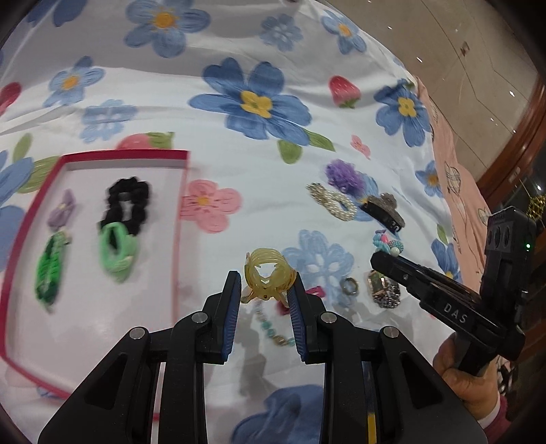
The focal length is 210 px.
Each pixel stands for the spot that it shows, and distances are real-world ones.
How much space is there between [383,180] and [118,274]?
23.21 inches

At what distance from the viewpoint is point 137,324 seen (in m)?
0.144

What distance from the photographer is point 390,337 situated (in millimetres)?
62

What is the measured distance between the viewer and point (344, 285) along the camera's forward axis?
244 millimetres

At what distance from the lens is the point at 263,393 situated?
0.448 feet

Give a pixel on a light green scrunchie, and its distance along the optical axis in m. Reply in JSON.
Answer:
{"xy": [117, 251], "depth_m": 0.163}

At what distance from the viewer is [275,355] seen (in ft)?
0.548

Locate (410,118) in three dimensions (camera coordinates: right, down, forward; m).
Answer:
(0.496, -0.357, 0.515)

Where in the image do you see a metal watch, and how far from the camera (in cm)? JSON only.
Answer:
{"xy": [383, 290], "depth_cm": 24.6}

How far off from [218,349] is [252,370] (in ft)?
0.384

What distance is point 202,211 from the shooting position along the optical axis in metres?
0.240

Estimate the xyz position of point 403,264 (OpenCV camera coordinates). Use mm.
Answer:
(125, 35, 155)

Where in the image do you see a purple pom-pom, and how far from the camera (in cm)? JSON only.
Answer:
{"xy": [343, 176], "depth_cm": 35.5}

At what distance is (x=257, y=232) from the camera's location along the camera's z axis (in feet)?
0.809

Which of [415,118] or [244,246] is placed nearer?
[244,246]

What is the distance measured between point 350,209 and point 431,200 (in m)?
0.404

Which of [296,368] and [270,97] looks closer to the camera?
[296,368]

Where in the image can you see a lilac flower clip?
(63, 212)

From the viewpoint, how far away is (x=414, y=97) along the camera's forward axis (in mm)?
500

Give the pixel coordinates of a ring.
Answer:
[349,286]

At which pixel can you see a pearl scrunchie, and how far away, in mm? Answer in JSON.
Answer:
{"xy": [332, 202], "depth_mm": 321}

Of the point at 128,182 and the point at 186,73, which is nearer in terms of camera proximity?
the point at 128,182

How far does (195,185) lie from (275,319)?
18.7 centimetres
